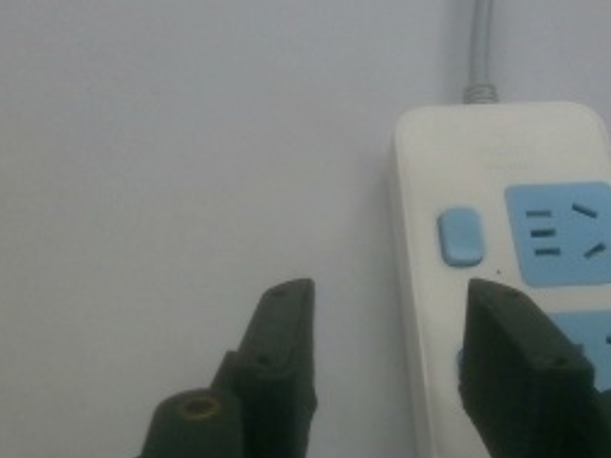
### If a gripper is opened to exactly fit the socket at [563, 214] and then used on the blue switch at [459, 231], would the opening be too wide or too narrow?
(A) too narrow
(B) too wide
(B)

### If the aim is to nudge the socket at [563, 214] so it ends up further from the blue switch at [459, 231], should the gripper contact the socket at [563, 214] on its left or right side from the camera's perspective?
(A) right
(B) left
(B)

### With a close-up lens at one fixed working distance, which of the socket at [563, 214] or the blue switch at [459, 231] would take less scanning to image completely?
(A) the socket
(B) the blue switch
(B)

